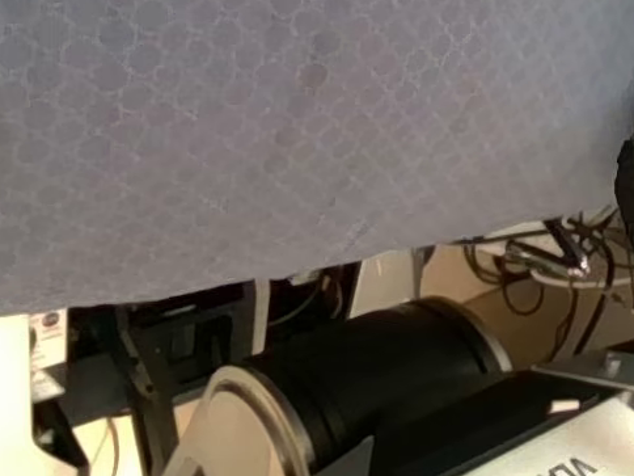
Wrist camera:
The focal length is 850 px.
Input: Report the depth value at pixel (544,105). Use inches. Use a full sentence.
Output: The distance between the lens and pixel (544,105) is 10.8 inches.
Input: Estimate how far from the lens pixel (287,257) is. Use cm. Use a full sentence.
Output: Seen from the camera, pixel (287,257) lies at a depth of 25.6 centimetres.
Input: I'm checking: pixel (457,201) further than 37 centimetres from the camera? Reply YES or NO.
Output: NO.
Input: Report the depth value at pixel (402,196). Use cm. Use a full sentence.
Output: Measured from the camera, pixel (402,196) is 26.6 centimetres away.
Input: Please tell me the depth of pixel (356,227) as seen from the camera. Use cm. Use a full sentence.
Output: The distance from the camera to pixel (356,227) is 26.5 centimetres.
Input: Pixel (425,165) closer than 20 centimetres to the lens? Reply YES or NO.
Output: NO.
